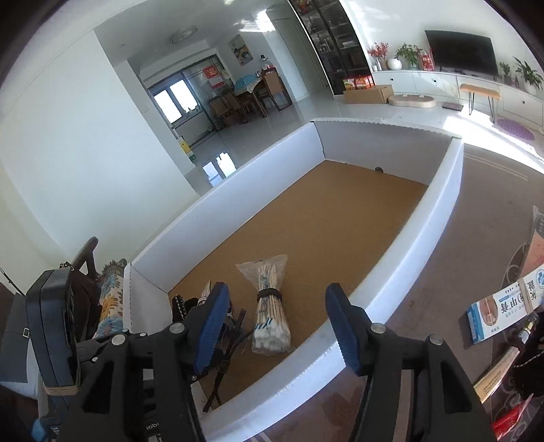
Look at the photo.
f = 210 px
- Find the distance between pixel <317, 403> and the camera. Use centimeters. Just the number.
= 15.8
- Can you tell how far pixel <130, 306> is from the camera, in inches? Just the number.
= 9.0
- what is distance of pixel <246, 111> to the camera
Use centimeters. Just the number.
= 406.4
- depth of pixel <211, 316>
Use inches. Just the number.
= 3.4
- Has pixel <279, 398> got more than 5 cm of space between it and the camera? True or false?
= True.
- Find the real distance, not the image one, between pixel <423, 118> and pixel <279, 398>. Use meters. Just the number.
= 2.325
